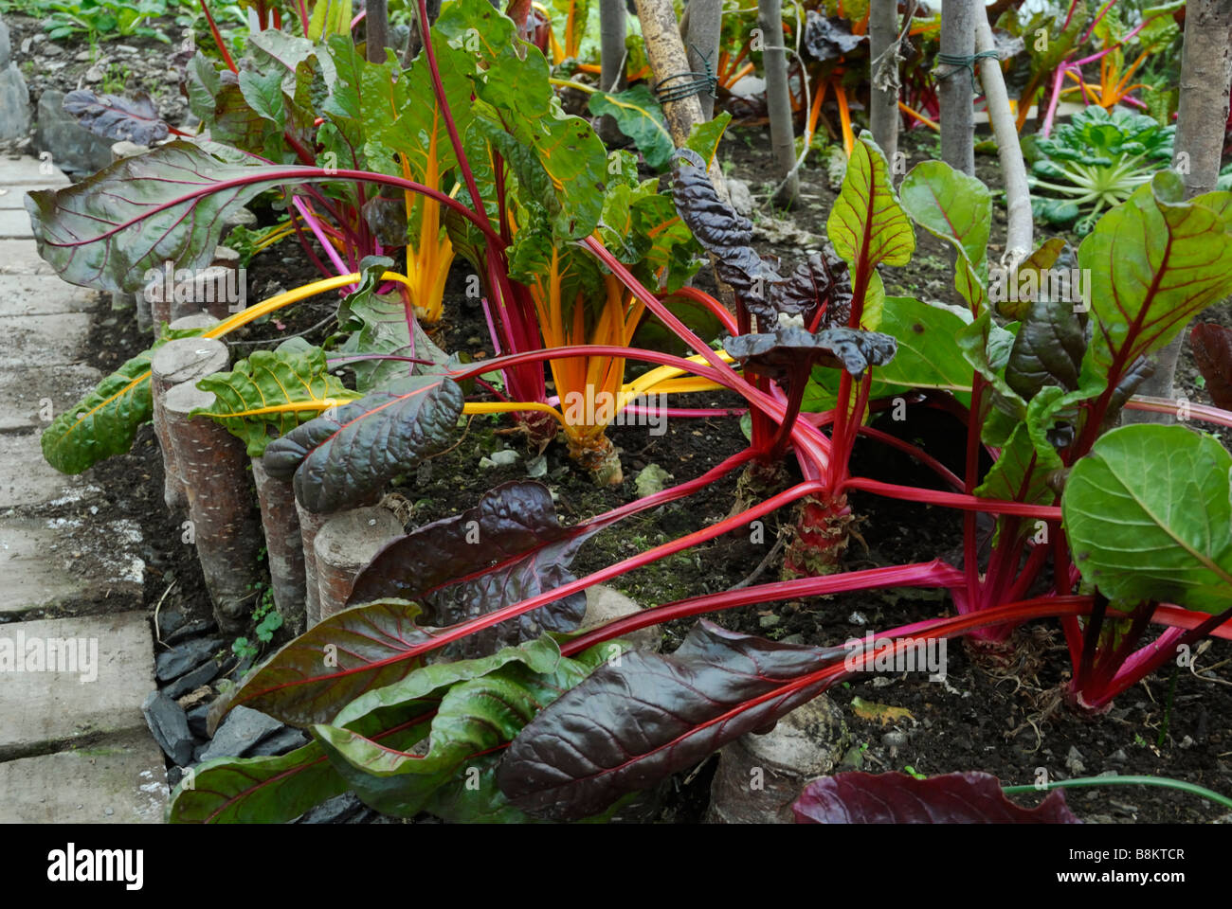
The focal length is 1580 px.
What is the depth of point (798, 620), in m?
1.257
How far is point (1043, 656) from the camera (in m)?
1.200
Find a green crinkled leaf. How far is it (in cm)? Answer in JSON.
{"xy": [456, 724], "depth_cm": 103.9}
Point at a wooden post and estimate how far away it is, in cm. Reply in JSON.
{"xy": [217, 503], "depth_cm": 151.7}
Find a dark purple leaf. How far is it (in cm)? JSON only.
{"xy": [654, 720], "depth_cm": 103.2}
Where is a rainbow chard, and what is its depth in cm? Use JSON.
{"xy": [485, 565], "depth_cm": 121.9}
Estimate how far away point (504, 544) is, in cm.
121.6
